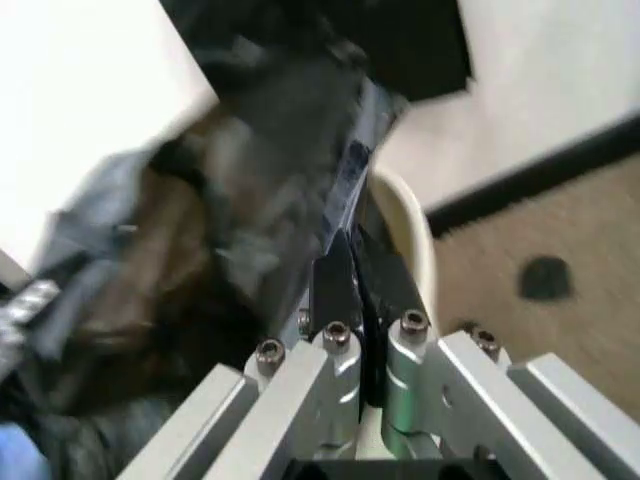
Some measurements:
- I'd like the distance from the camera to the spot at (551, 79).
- 16.7 inches
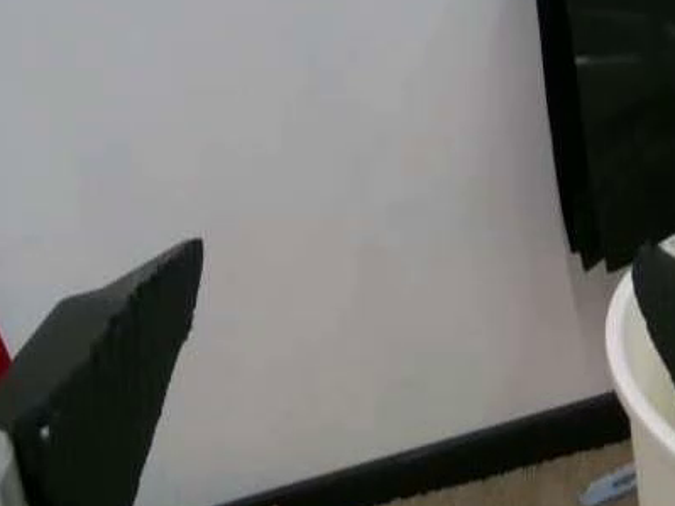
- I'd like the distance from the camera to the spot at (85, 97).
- 21.6 inches
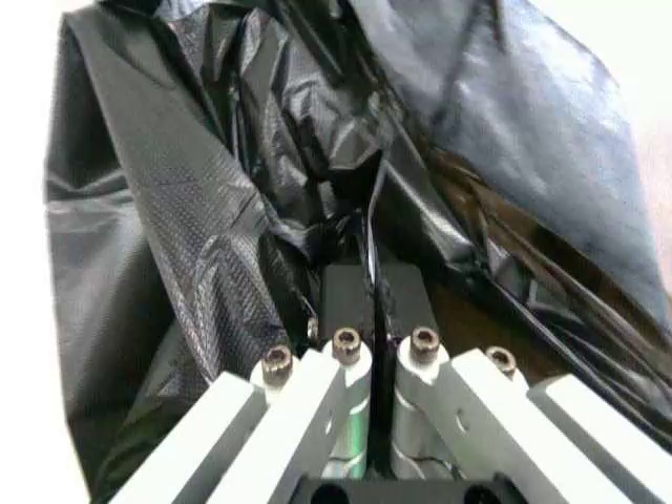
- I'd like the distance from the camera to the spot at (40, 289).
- 9.2 inches
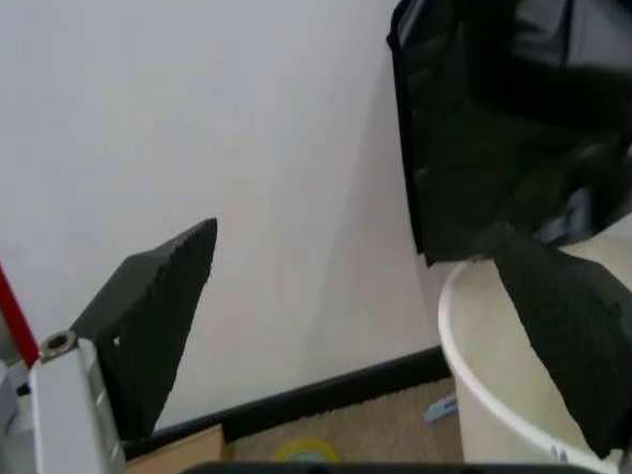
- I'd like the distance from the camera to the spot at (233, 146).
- 19.8 inches
